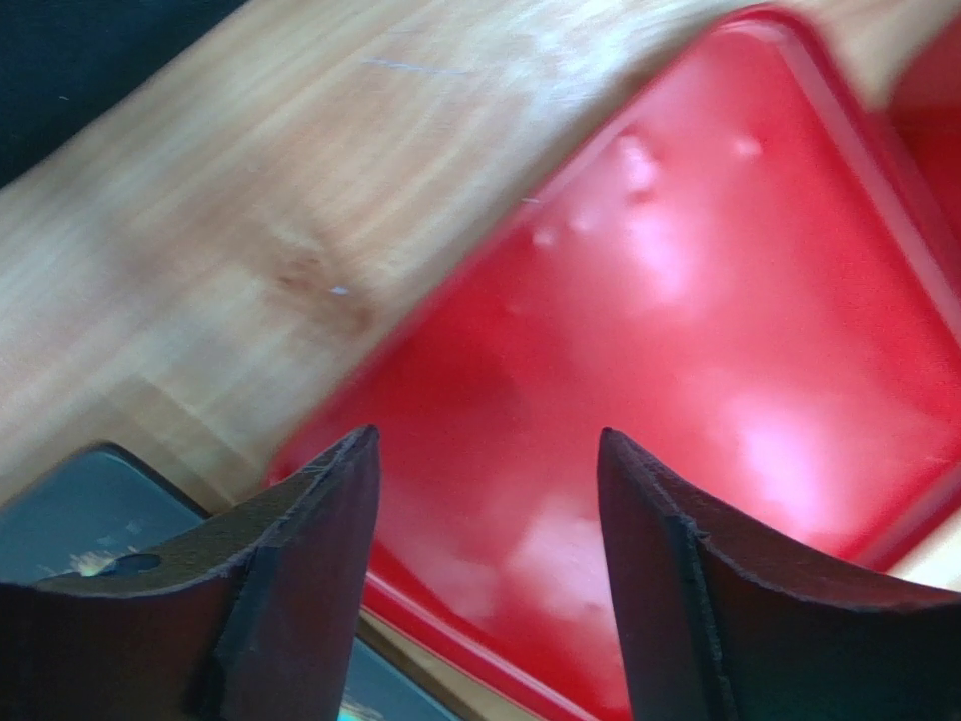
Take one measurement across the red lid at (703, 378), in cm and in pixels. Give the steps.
Physical size ≈ 19.5 cm
Edge pixels: (408, 633), (906, 204)
Apparent size = √((906 − 408)² + (633 − 204)²) = 657 px
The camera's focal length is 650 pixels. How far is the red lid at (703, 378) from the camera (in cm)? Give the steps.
Depth = focal length × physical size / apparent size = 650 × 19.5 / 657 = 19.3 cm
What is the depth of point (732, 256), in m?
0.18
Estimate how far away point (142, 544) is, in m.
0.15
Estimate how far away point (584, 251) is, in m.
0.17
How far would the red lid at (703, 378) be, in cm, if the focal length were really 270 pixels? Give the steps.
Depth = focal length × physical size / apparent size = 270 × 19.5 / 657 = 8.0 cm
